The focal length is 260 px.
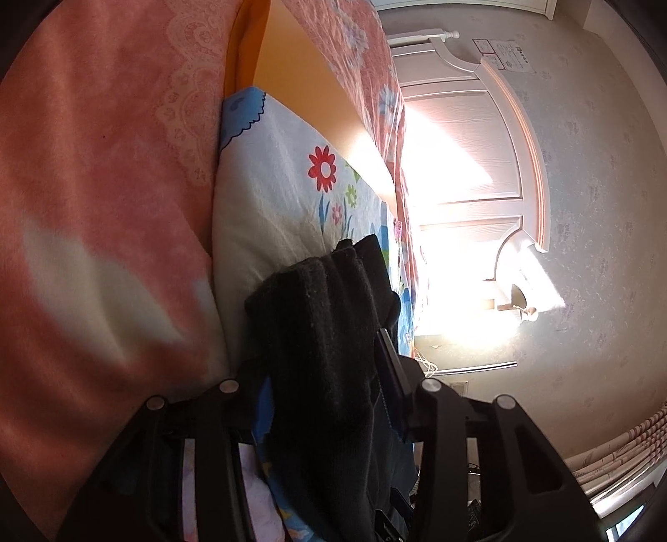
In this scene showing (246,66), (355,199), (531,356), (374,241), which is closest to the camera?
(246,66)

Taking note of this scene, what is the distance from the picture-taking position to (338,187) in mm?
203

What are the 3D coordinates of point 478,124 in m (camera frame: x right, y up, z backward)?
(0.654, 0.673, -0.868)

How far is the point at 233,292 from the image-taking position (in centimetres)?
10.2

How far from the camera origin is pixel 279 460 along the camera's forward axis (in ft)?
0.323

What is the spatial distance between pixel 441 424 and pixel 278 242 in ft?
0.344

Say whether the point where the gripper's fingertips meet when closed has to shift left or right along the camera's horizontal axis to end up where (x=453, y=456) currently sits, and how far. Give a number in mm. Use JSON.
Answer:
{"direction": "right", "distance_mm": 30}

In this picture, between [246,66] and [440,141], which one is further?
[440,141]

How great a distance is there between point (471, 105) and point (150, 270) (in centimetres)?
132.0

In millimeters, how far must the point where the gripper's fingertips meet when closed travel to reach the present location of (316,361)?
35

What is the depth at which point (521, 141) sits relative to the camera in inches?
30.95

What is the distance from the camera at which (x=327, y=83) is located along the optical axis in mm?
205

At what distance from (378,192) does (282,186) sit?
277 millimetres

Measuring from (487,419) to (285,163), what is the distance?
0.487 feet

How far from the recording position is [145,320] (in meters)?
0.064

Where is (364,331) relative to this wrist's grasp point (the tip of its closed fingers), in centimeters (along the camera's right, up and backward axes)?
(1.8, 0.4, -0.9)

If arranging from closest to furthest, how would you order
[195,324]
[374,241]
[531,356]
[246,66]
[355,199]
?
1. [195,324]
2. [246,66]
3. [374,241]
4. [355,199]
5. [531,356]

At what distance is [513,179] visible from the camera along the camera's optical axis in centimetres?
83.2

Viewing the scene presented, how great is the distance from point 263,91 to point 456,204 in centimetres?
100.9

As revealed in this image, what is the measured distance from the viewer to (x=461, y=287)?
94.9cm

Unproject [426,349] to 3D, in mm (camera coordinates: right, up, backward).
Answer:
(413, -325, -1046)

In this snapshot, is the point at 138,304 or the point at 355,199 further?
the point at 355,199

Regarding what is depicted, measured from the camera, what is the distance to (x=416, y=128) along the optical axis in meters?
0.978

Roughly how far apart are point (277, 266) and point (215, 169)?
0.184 feet

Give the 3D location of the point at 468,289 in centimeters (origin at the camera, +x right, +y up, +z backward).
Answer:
(54.8, -5.8, -93.7)

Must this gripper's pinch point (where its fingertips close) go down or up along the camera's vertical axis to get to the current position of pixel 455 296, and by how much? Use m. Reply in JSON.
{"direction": "down", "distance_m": 0.051}

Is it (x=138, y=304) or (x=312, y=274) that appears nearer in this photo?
(x=138, y=304)
